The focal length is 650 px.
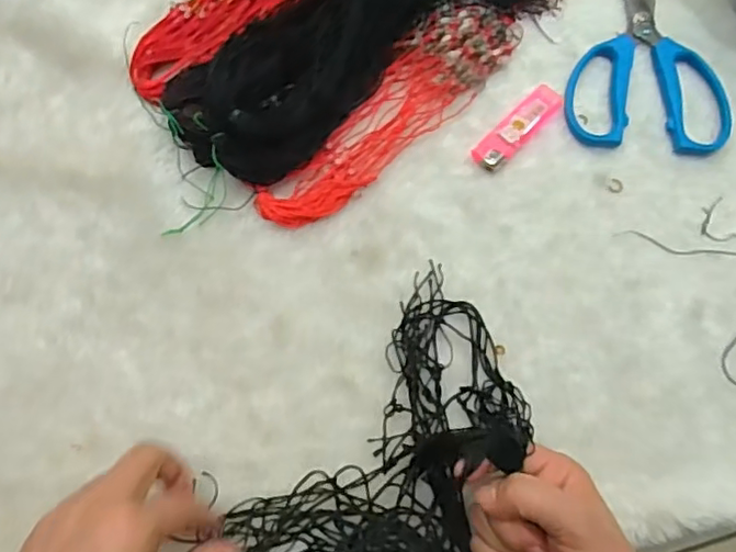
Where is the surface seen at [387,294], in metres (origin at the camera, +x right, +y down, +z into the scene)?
(0.013, 0.011, 0.443)

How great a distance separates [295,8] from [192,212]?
0.545ft

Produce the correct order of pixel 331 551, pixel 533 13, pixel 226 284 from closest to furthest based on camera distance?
1. pixel 331 551
2. pixel 226 284
3. pixel 533 13

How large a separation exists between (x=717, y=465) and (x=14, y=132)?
522mm

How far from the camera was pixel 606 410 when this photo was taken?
0.431 metres

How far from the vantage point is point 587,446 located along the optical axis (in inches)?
16.75

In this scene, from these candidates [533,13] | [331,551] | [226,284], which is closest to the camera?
[331,551]

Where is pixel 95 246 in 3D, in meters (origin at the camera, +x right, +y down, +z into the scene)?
(-0.187, -0.021, 0.442)

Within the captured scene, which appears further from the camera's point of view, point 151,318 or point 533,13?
point 533,13

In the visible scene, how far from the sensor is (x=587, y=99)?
48.2cm

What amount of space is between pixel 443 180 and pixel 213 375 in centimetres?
20.8

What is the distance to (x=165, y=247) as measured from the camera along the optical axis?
442 mm

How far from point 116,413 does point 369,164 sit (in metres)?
0.237

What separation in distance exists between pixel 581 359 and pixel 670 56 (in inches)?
9.46

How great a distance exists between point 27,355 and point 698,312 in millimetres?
446

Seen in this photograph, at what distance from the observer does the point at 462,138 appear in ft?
1.557

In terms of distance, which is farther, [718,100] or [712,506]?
[718,100]

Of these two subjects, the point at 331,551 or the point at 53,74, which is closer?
the point at 331,551

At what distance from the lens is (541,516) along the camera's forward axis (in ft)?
1.116

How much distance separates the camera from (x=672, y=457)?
424 millimetres

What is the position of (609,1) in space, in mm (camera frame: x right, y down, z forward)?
(188, -215, 503)

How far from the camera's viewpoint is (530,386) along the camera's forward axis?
433 millimetres

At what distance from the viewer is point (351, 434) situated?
0.422 metres
